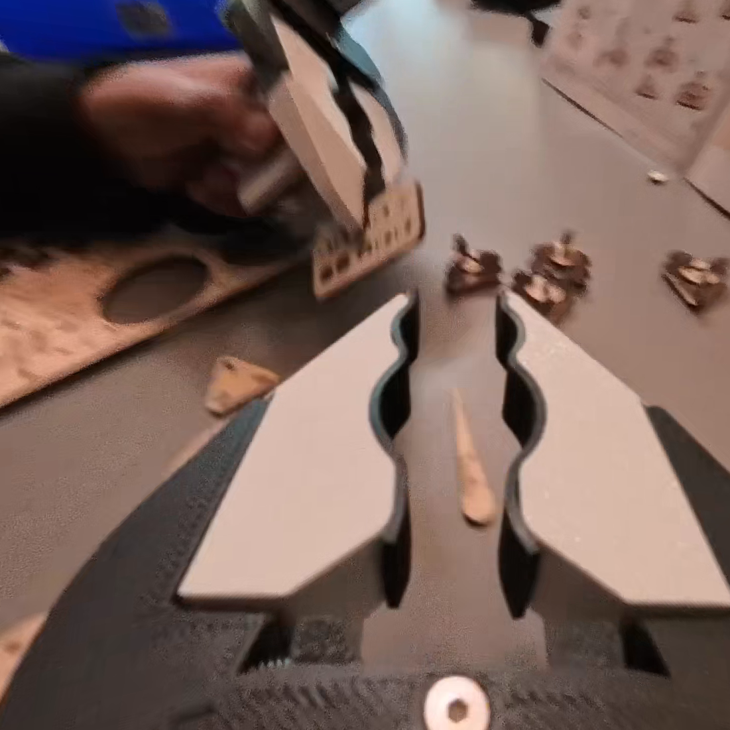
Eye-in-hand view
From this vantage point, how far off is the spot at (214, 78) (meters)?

0.260 meters

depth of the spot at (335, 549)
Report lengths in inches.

2.8 inches

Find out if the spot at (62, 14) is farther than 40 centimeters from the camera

yes

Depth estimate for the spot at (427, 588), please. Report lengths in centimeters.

17.9 centimeters

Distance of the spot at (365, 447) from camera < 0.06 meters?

no

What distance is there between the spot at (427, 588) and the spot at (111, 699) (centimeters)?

13.3 centimeters

